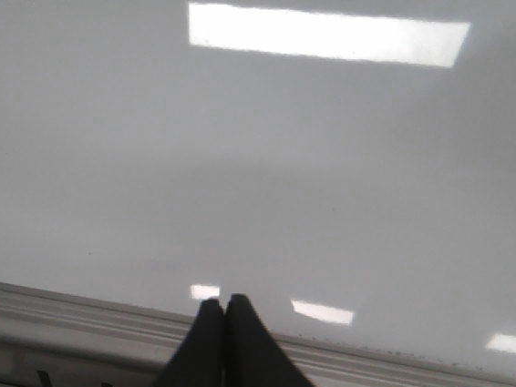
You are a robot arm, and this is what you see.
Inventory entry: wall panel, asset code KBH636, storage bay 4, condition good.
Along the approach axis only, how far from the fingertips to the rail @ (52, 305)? The rail @ (52, 305): 11.4cm.
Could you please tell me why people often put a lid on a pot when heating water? A lid keeps heat and steam in, so the water boils sooner.
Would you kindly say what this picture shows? It shows a glossy, pale surface with bright light patches, a greyish rail-like edge along the bottom and a dark, pointed shape in front.
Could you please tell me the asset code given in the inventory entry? The asset code is KBH636.
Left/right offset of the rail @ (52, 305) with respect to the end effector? I'd say 9.5cm left.
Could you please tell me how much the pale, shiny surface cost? I'm sorry, but its price can't be told from the photo.
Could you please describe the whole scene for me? A smooth, pale grey-white surface fills most of the view, with several bright patches of light on it. A greyish rail-like edge runs along the bottom, with a darker area beneath it at the lower left. A dark, pointed shape, probably part of the gripper, rises from the bottom edge near the middle.
